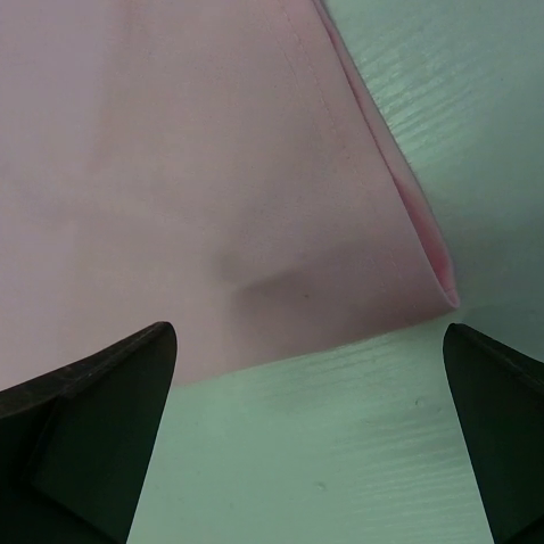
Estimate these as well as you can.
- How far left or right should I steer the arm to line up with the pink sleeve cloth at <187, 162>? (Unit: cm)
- The side-to-side move that centers the gripper on the pink sleeve cloth at <187, 162> is 4.4cm left.
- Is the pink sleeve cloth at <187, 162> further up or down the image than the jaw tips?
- The pink sleeve cloth at <187, 162> is further up in the image.
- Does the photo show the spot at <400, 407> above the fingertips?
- No.
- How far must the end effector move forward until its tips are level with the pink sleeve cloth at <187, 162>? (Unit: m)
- Along the tool axis, the pink sleeve cloth at <187, 162> sits beyond the tool tip by 0.060m.
